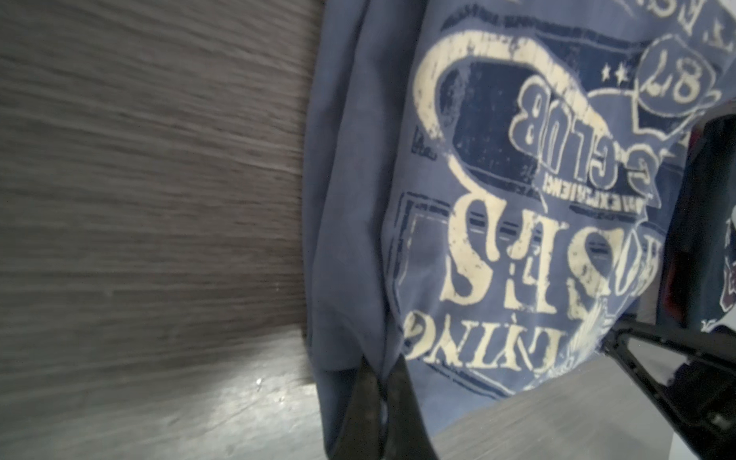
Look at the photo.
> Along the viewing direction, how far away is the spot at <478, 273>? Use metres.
Roughly 0.11 m from the viewpoint.
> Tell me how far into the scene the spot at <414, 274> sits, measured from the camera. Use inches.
4 in from the camera.
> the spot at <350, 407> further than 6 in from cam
No.
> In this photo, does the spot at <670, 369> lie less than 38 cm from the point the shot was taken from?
Yes.
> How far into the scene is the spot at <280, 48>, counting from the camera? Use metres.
That's 0.09 m.
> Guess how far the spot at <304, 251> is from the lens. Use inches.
The depth is 4 in.
